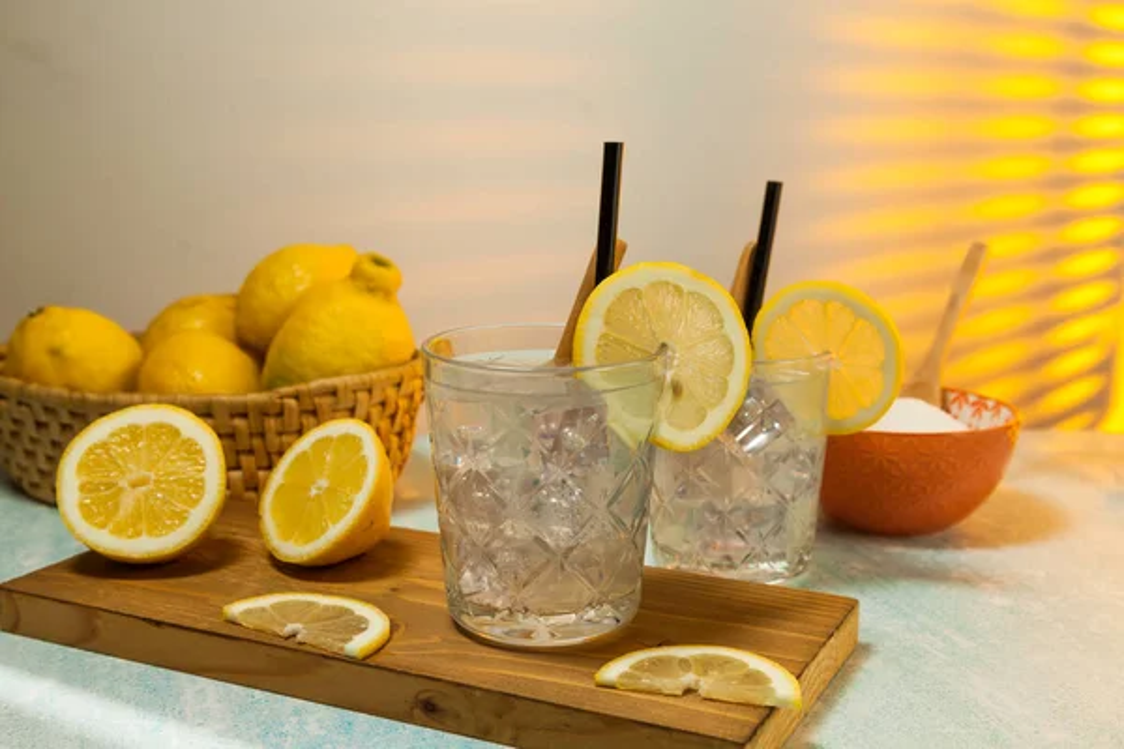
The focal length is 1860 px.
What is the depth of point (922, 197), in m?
0.999
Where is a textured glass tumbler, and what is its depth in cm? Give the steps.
Position in the image: (538, 484)
Opposite edges: (519, 326), (561, 645)
Size in pixels = sqrt((561 - 519)**2 + (645 - 326)**2) = 322 px
Real size ~ 10.8 cm
Depth = focal length * real size / size in pixels = 1860 * 10.8 / 322 = 62.4 cm
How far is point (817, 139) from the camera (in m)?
0.989
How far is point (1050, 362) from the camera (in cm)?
102.6
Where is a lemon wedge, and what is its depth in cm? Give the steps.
Position in the image: (703, 675)
Opposite edges: (602, 667), (798, 684)
Size in pixels = sqrt((798 - 602)**2 + (684 - 667)**2) = 197 px
Real size ~ 6.4 cm
Depth = focal length * real size / size in pixels = 1860 * 6.4 / 197 = 60.4 cm
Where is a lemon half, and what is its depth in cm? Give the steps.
Position in the image: (143, 484)
Opposite edges: (59, 512), (221, 454)
Size in pixels = sqrt((221 - 59)**2 + (512 - 454)**2) = 172 px
Real size ~ 6.6 cm
Depth = focal length * real size / size in pixels = 1860 * 6.6 / 172 = 71.4 cm
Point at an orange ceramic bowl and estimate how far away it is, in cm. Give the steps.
Position in the image: (920, 470)
Opposite edges: (823, 506), (1018, 433)
Size in pixels = sqrt((1018 - 823)**2 + (506 - 433)**2) = 208 px
Real size ~ 8.4 cm
Depth = focal length * real size / size in pixels = 1860 * 8.4 / 208 = 75.1 cm
